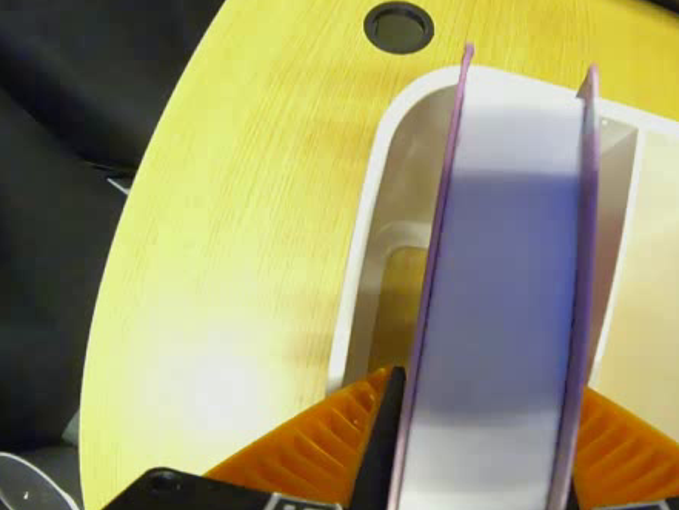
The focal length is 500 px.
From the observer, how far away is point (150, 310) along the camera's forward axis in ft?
1.07

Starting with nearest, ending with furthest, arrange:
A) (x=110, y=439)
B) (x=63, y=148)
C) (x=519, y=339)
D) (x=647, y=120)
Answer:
1. (x=519, y=339)
2. (x=647, y=120)
3. (x=110, y=439)
4. (x=63, y=148)

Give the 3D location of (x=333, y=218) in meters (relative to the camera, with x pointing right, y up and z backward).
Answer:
(-0.005, 0.028, -0.334)

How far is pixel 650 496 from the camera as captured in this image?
0.235ft

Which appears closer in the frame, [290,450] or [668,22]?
[290,450]

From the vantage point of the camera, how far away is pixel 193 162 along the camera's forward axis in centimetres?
33.4

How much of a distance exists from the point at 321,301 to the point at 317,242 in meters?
0.04

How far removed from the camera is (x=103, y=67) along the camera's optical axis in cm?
43.2

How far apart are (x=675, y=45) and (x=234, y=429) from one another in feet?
1.73

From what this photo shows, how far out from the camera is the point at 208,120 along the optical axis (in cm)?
33.6

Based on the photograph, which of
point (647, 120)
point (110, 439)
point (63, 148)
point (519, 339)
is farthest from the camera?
point (63, 148)

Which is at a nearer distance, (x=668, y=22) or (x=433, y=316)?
(x=433, y=316)

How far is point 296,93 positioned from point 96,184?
377 millimetres

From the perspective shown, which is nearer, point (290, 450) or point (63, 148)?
point (290, 450)

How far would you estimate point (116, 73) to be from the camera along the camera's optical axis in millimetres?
449

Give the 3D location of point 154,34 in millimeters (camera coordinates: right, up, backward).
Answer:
(-198, 229, -422)

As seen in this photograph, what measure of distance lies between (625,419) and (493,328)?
46mm

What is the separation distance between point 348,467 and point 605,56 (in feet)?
1.35

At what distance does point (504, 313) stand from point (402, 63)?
29.6 centimetres

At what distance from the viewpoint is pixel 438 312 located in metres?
0.10

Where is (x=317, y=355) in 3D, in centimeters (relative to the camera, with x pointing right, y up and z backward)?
(-1.7, -7.6, -32.6)

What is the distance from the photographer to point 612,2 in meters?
0.35

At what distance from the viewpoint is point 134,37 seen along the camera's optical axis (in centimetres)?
41.3
